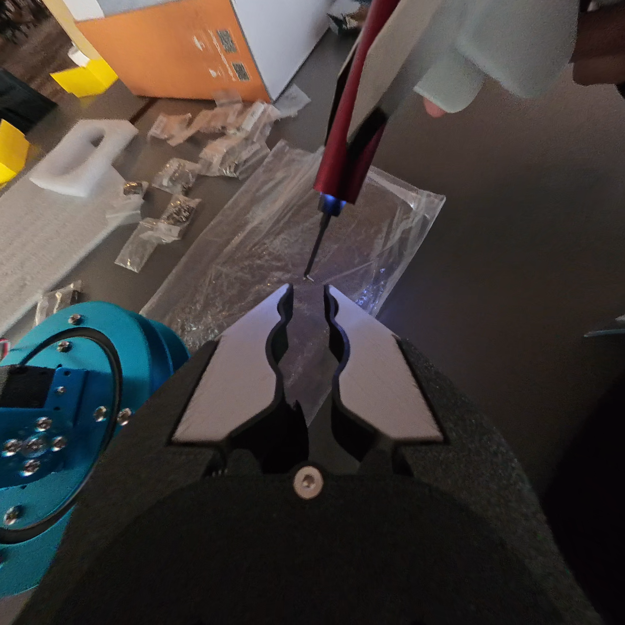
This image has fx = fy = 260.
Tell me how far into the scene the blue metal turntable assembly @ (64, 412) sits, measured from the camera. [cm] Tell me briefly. Roughly 11 centimeters from the viewpoint.
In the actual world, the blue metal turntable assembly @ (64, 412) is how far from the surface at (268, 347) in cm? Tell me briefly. Just about 9 centimeters.
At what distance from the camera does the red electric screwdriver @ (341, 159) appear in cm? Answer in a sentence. I'd estimate 10 centimeters.
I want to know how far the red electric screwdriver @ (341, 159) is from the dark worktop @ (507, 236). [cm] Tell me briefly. Best guess: 13 centimeters.
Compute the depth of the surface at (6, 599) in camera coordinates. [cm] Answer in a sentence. The camera is 17 centimeters from the surface at (6, 599).
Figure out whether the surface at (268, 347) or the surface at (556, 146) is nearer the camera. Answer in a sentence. The surface at (268, 347) is closest.
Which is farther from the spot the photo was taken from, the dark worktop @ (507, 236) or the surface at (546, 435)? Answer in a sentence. The dark worktop @ (507, 236) is deeper.
